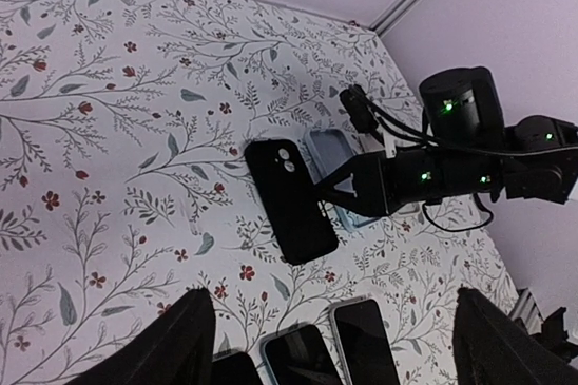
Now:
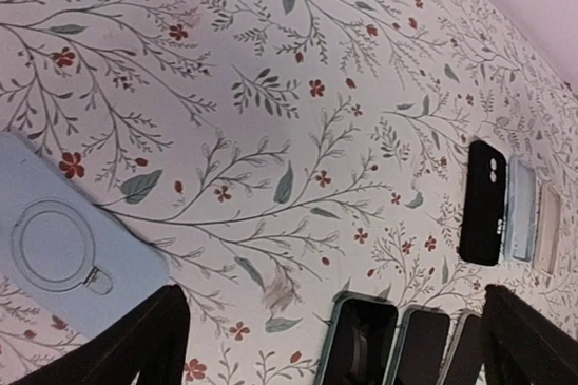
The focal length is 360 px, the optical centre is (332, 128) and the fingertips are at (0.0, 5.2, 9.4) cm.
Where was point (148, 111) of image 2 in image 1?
out of view
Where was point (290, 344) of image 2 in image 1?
out of view
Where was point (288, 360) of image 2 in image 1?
out of view
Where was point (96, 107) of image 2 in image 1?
out of view
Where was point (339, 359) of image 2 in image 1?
out of view
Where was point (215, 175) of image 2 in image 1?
[7, 331]
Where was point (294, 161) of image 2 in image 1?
[63, 280]
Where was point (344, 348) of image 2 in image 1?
out of view
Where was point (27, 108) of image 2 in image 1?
out of view
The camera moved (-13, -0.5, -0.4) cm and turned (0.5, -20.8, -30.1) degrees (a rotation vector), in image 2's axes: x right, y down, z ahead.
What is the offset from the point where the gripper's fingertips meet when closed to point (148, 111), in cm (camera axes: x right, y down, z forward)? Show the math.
Match in image 1: out of view, so can't triangulate
Estimated depth ~ 23.1 cm
Right of the camera ~ -12.9 cm
Down from the camera ~ -1.2 cm
Offset = (right, down, depth) - fingertips = (-12.9, -1.2, 23.1) - (0.0, 5.2, 9.4) = (-12.9, -6.4, 13.7) cm
Between the fingers? no
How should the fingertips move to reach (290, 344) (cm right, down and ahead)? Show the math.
Match in image 1: out of view, so can't triangulate
Estimated depth ~ 24.7 cm
Right of the camera ~ -3.3 cm
Down from the camera ~ 17.0 cm
Offset = (right, down, depth) - fingertips = (-3.3, 17.0, 24.7) - (0.0, 5.2, 9.4) = (-3.3, 11.8, 15.3) cm
Between the fingers? no
